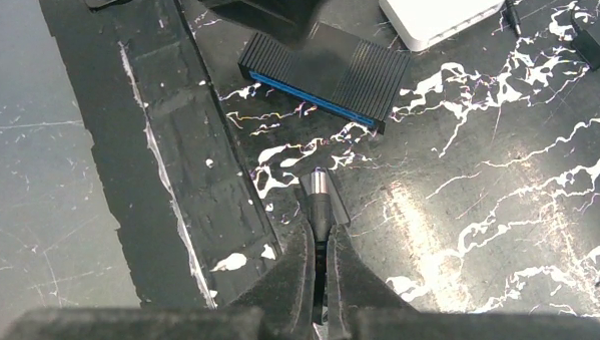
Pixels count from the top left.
Is the spot at pixel 326,243 nearer to the camera than the black box at 328,71, or the other way round?
=> the spot at pixel 326,243
What's the z-distance of the spot at pixel 136,75 from the camera?
=> 16.5 inches
please estimate depth for the spot at pixel 565,9
=> 15.5 inches
Work out which of the spot at pixel 114,55 and the spot at pixel 535,290 is closer to the camera.
=> the spot at pixel 535,290
